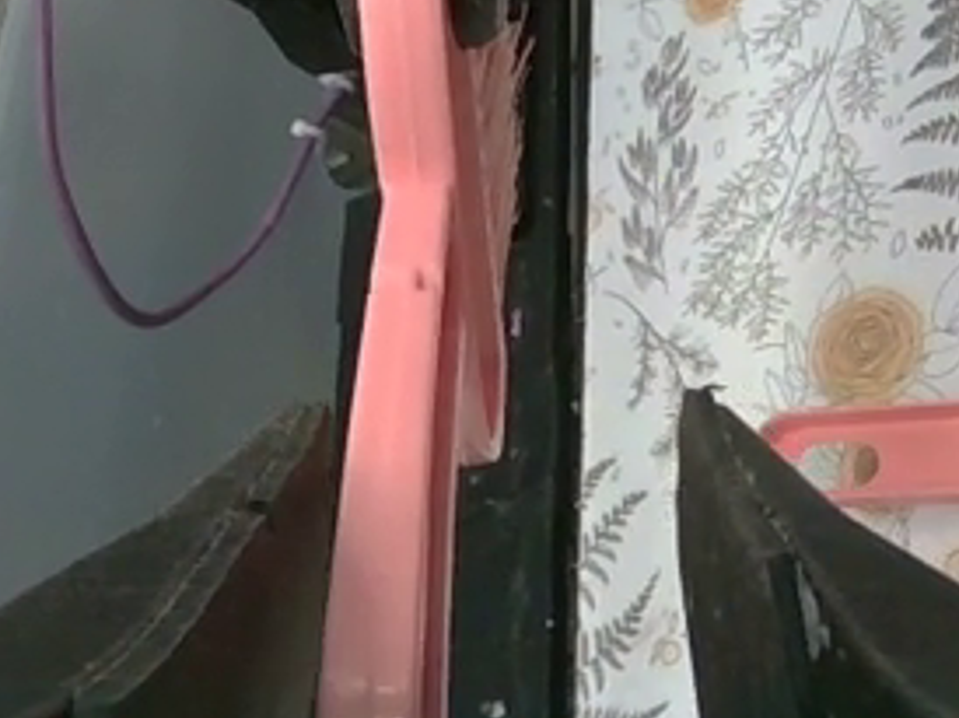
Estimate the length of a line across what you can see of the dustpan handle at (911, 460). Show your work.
Physical size ≈ 2.5 cm
Opposite edges: (911, 408), (911, 499)
Apparent size = 499 − 408 = 91 px
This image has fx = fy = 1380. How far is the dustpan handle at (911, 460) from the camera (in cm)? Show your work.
Distance = focal length × physical size ÷ apparent size = 1380 × 2.5 ÷ 91 = 37.9 cm
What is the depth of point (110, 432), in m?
0.718
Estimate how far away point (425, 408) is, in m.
0.134
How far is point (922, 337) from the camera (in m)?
0.429
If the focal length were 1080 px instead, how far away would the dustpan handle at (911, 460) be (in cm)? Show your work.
Distance = focal length × physical size ÷ apparent size = 1080 × 2.5 ÷ 91 = 29.7 cm
